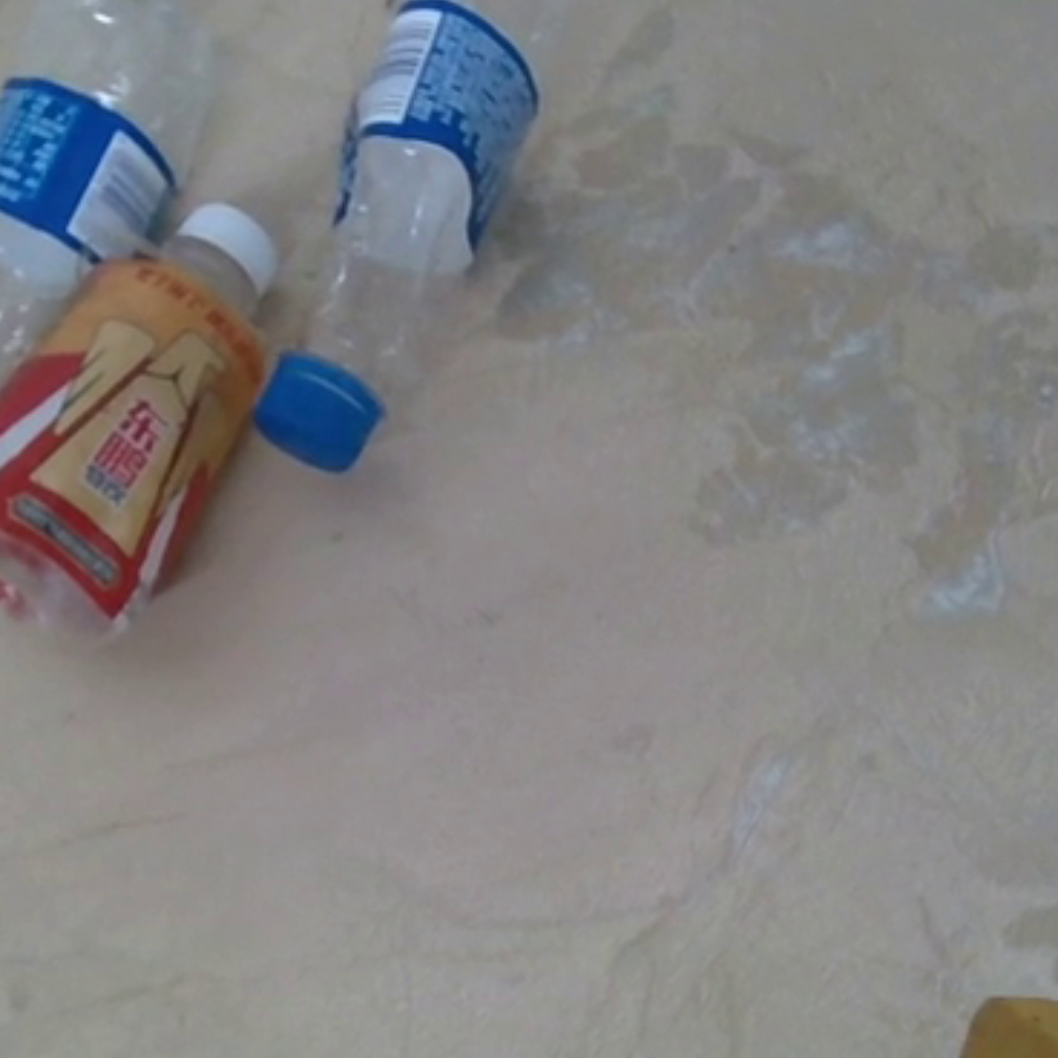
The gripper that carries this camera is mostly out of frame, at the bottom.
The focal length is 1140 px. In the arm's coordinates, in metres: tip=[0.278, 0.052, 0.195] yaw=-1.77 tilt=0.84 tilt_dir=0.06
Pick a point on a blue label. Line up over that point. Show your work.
Blue label: at (58, 162)
Where the gripper would land: (610, 1041)
Error right in the image: about -0.132 m
Error up in the image: about 0.230 m
Image right, in the arm's axes = (cos(yaw), sin(yaw)) = (cos(-1.77), sin(-1.77)) = (-0.198, -0.980)
Image up, in the arm's axes = (-sin(yaw), cos(yaw)) = (0.980, -0.198)
Move = error right * image right + error up * image up = -0.132 * (-0.198, -0.980) + 0.230 * (0.980, -0.198) = (0.252, 0.084) m
New position = tip + move = (0.278, 0.052) + (0.252, 0.084) = (0.530, 0.136) m
Length of the move = sqrt(0.252^2 + 0.084^2) = 0.266 m
Lined up already (within 0.02 m)? 0.266 >= 0.02, so no
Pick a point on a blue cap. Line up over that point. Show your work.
Blue cap: at (320, 412)
Where the gripper would land: (610, 1041)
Error right in the image: about -0.060 m
Error up in the image: about 0.150 m
Image right, in the arm's axes = (cos(yaw), sin(yaw)) = (cos(-1.77), sin(-1.77)) = (-0.198, -0.980)
Image up, in the arm's axes = (-sin(yaw), cos(yaw)) = (0.980, -0.198)
Move = error right * image right + error up * image up = -0.060 * (-0.198, -0.980) + 0.150 * (0.980, -0.198) = (0.159, 0.029) m
New position = tip + move = (0.278, 0.052) + (0.159, 0.029) = (0.437, 0.081) m
Length of the move = sqrt(0.159^2 + 0.029^2) = 0.162 m
Lined up already (within 0.02 m)? 0.162 >= 0.02, so no
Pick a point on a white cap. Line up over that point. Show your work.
White cap: at (219, 225)
Where the gripper would land: (610, 1041)
Error right in the image: about -0.093 m
Error up in the image: about 0.219 m
Image right, in the arm's axes = (cos(yaw), sin(yaw)) = (cos(-1.77), sin(-1.77)) = (-0.198, -0.980)
Image up, in the arm's axes = (-sin(yaw), cos(yaw)) = (0.980, -0.198)
Move = error right * image right + error up * image up = -0.093 * (-0.198, -0.980) + 0.219 * (0.980, -0.198) = (0.233, 0.048) m
New position = tip + move = (0.278, 0.052) + (0.233, 0.048) = (0.511, 0.100) m
Length of the move = sqrt(0.233^2 + 0.048^2) = 0.238 m
Lined up already (within 0.02 m)? 0.238 >= 0.02, so no
